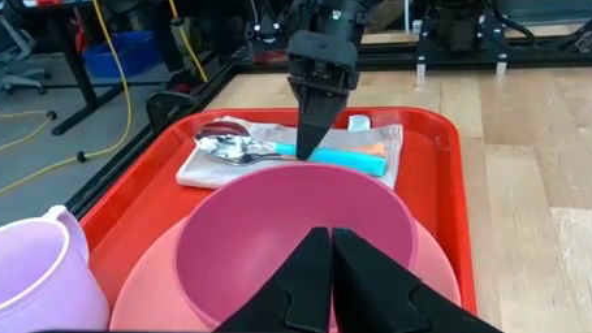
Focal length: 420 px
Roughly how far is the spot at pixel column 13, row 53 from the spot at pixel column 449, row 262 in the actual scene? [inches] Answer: 164.1 inches
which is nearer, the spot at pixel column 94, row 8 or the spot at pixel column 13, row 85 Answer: the spot at pixel column 94, row 8
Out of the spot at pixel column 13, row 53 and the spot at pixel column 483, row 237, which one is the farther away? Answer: the spot at pixel column 13, row 53
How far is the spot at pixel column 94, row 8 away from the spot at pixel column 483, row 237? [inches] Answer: 93.0 inches
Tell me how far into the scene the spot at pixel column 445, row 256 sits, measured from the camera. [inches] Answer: 12.3 inches
